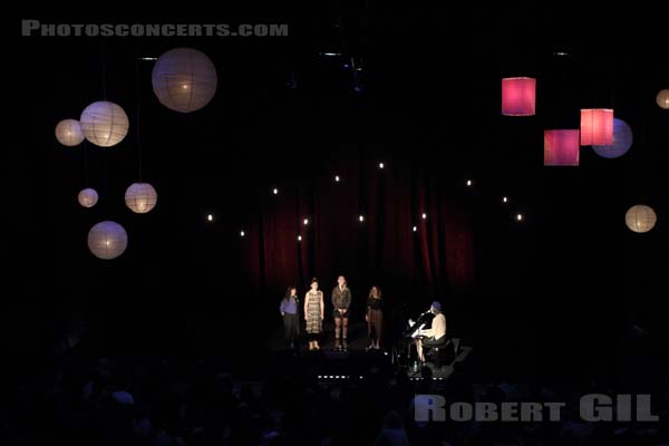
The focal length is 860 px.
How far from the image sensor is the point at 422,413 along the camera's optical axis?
21.3 feet

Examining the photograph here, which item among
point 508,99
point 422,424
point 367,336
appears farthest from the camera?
point 367,336

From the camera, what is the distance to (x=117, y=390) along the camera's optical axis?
284 inches

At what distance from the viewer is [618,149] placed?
9.90m

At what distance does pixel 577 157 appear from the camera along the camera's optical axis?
989cm

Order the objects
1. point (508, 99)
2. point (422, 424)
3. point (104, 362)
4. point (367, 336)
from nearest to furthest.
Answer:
point (422, 424), point (508, 99), point (104, 362), point (367, 336)

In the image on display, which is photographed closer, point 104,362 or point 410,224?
point 104,362

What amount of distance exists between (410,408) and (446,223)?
7.57m

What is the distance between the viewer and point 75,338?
12148 mm

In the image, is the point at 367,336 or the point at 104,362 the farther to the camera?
the point at 367,336

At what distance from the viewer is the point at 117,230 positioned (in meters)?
8.84

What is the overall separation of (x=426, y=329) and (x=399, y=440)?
269 inches

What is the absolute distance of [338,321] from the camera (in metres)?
12.7

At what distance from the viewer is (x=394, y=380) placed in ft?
26.0

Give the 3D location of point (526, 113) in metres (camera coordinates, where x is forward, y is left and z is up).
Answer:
(8.67, -1.93, 1.10)

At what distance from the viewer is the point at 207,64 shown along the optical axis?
234 inches

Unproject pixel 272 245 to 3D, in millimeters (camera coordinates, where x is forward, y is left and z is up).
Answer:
(13938, 999, -369)

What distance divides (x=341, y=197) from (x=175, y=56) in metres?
8.23

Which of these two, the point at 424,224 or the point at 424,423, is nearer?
the point at 424,423

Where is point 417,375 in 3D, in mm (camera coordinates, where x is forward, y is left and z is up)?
(11328, -1090, -1997)

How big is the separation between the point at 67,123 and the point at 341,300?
4691mm

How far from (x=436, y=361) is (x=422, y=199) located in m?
3.17

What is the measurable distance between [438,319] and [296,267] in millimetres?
3322
